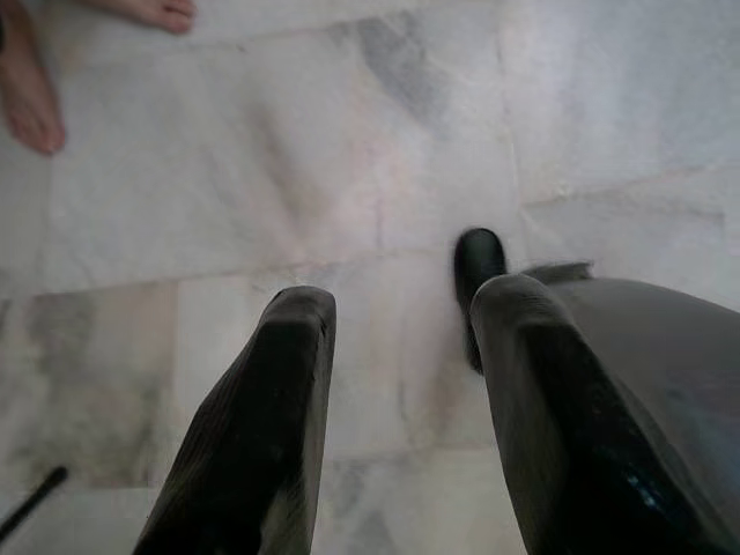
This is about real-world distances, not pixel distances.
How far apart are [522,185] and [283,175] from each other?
1.071ft

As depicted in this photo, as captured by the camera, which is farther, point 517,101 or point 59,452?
point 59,452

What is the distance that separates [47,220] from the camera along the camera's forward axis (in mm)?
743

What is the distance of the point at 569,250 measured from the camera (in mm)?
619

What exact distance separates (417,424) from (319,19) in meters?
0.575

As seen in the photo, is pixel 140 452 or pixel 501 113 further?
pixel 140 452

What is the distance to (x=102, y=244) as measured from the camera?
722 millimetres

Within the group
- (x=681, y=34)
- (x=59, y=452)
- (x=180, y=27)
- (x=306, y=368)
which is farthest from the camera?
(x=59, y=452)

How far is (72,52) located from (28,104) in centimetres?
10.6

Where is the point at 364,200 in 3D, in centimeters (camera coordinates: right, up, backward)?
(-1.3, 10.7, -65.4)

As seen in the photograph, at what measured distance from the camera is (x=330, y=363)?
0.094 m

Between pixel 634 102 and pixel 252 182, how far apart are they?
51.9cm

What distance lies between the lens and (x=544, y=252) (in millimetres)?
623

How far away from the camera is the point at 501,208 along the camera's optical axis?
628 mm

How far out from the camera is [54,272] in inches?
29.22

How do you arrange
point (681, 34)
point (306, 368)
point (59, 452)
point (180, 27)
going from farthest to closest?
point (59, 452) > point (180, 27) > point (681, 34) > point (306, 368)

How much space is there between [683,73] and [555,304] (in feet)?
2.215

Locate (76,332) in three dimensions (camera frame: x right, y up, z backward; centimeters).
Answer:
(-46.6, -8.5, -73.8)

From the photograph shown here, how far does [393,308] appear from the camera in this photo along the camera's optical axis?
0.656 m

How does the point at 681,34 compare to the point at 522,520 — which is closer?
the point at 522,520

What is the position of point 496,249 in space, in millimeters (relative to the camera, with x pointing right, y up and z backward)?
(160, 38, -618)

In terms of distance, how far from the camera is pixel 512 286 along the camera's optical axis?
0.093m

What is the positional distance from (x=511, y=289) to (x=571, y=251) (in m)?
0.578
